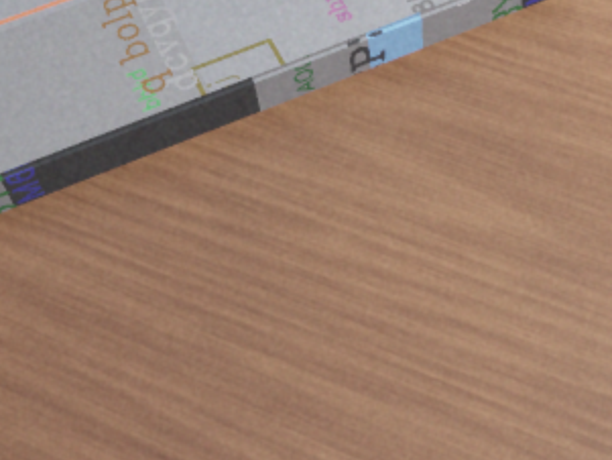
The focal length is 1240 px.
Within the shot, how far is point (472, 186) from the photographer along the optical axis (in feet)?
0.809

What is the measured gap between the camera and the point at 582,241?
23.7 cm

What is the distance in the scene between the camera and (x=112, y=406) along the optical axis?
8.96 inches

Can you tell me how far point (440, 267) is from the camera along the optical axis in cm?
23.7

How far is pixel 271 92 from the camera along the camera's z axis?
26.0 cm
